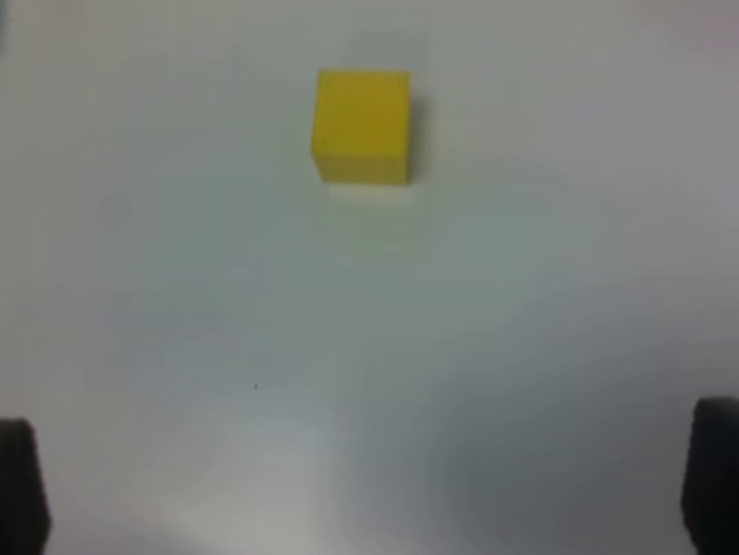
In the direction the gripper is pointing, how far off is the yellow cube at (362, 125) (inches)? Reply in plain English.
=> The axial distance from the jaws to the yellow cube at (362, 125) is 8.8 in.
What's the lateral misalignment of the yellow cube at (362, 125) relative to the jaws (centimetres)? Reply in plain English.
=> With respect to the gripper tips, the lateral displacement of the yellow cube at (362, 125) is 1.7 cm right.
